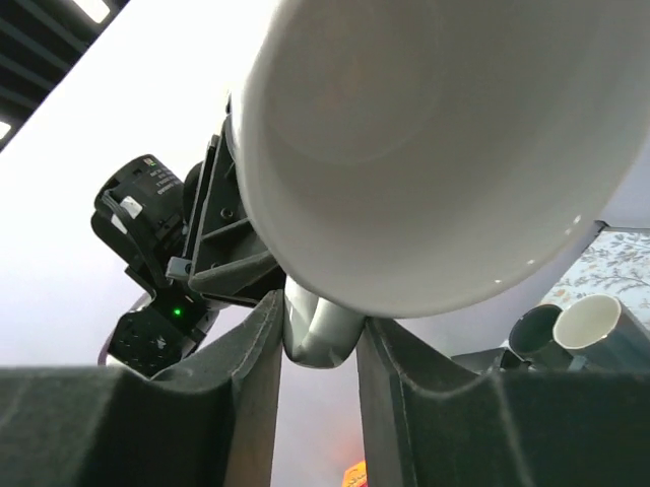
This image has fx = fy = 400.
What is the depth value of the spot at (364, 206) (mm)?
115 millimeters
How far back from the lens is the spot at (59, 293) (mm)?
749 millimeters
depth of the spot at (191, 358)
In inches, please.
3 inches
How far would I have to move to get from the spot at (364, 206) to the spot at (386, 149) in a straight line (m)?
0.02 meters
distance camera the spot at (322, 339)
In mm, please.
113 millimeters
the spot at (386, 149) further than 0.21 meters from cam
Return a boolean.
False
